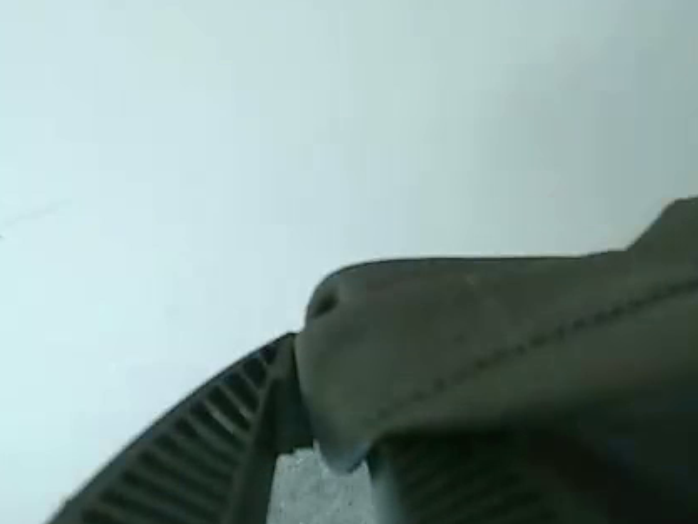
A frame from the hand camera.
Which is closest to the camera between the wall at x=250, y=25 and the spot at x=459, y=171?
the wall at x=250, y=25
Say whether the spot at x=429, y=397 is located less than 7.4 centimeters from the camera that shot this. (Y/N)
N
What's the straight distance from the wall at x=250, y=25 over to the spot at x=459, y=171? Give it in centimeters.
10 centimeters
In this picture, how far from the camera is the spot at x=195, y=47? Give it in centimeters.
23 centimeters
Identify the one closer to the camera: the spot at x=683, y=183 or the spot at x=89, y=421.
the spot at x=683, y=183
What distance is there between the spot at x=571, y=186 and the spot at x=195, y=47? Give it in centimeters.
15 centimeters
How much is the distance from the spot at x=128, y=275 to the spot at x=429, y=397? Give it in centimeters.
21 centimeters
